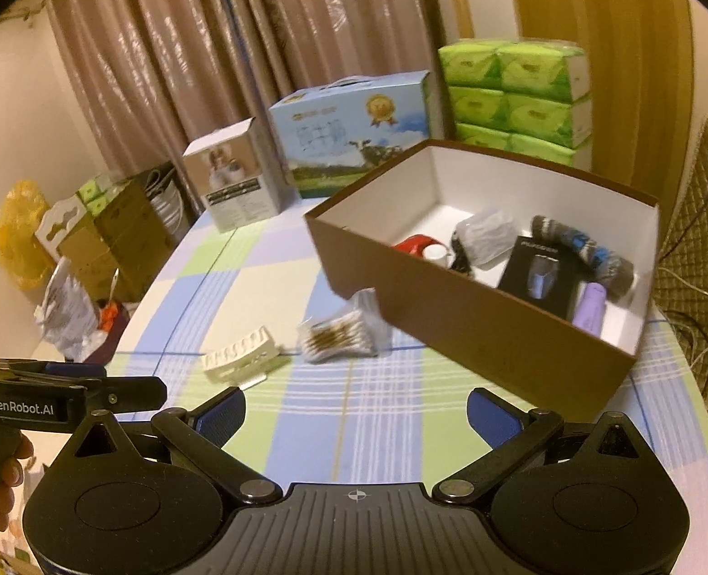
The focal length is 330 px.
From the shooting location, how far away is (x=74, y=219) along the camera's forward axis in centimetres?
113.8

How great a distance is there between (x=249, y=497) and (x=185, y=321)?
0.493 m

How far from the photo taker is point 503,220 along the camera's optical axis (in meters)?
0.406

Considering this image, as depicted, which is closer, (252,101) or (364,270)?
(364,270)

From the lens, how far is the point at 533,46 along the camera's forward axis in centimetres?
38.2

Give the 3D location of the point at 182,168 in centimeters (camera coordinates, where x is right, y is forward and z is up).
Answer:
(-85.2, 147.2, 60.6)

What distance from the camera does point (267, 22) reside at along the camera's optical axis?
106.3 centimetres

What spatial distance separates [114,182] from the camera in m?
1.170

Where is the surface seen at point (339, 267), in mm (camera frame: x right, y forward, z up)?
(-16, 382, 22)

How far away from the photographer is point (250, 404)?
348mm

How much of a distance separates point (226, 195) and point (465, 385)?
533 millimetres

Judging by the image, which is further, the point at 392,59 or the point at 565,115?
the point at 392,59

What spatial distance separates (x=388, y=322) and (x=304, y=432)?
0.153 metres

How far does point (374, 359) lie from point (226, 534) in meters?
0.323

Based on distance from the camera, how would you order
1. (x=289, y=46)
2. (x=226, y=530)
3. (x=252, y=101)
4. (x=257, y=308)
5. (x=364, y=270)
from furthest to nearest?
(x=252, y=101)
(x=289, y=46)
(x=257, y=308)
(x=364, y=270)
(x=226, y=530)

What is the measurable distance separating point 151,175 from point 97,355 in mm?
890

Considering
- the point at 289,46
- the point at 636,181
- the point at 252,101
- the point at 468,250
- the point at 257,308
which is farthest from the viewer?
the point at 252,101

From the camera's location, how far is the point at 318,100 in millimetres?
514

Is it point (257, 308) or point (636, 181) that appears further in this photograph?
point (636, 181)

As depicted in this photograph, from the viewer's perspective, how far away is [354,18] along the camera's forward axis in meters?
1.051

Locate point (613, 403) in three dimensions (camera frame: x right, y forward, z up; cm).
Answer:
(24.9, 24.1, -10.6)

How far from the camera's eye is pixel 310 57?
1193 mm

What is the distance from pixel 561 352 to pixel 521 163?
0.929ft
